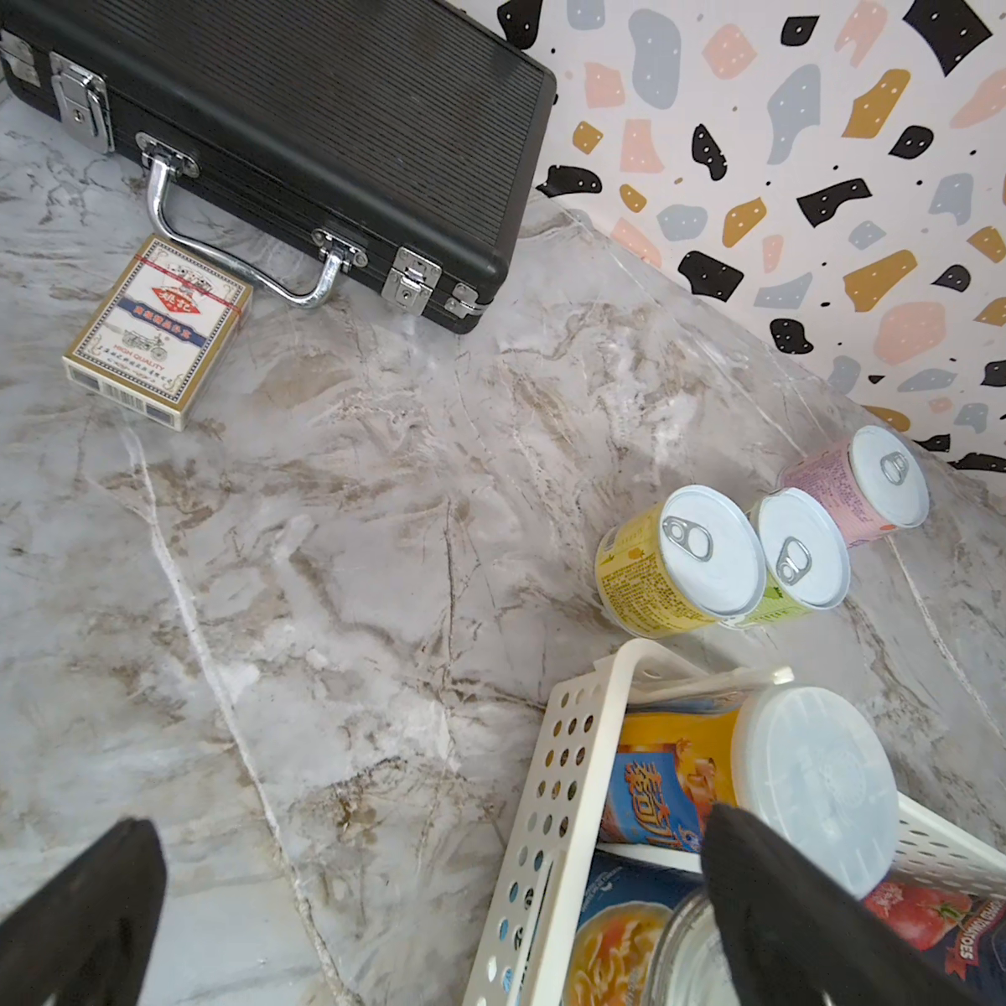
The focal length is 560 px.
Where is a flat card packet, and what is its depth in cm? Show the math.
Pixel: (159, 336)
Opposite edges: (118, 402), (198, 257)
Size in pixels = sqrt((198 - 118)**2 + (402 - 257)**2) = 166 px
Real size ~ 9.0 cm
Depth = focal length * real size / size in pixels = 560 * 9.0 / 166 = 30.4 cm
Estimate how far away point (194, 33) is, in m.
0.307
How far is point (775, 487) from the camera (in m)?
0.453
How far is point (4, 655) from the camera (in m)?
0.241
